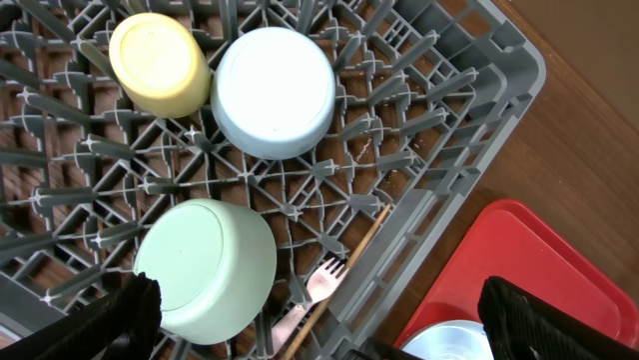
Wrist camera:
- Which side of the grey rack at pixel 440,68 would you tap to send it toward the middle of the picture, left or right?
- right
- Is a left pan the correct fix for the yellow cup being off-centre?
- yes
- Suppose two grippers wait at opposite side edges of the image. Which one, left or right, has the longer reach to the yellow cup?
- right
